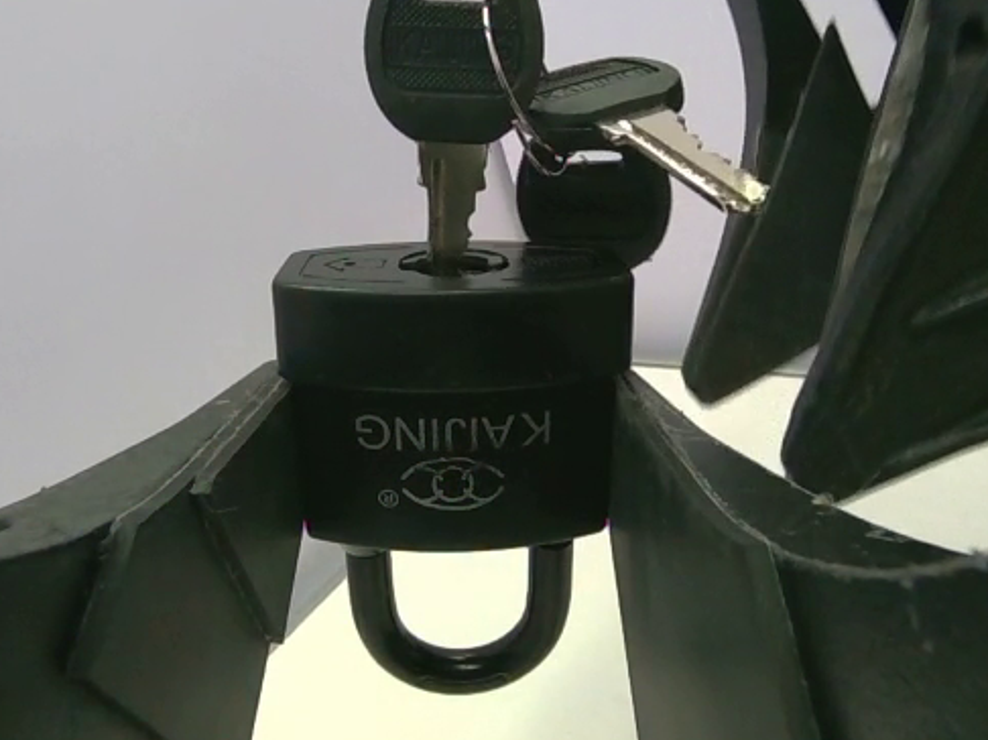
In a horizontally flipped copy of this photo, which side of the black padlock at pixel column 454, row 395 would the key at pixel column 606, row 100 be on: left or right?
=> left
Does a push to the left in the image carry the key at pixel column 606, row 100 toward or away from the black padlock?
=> toward
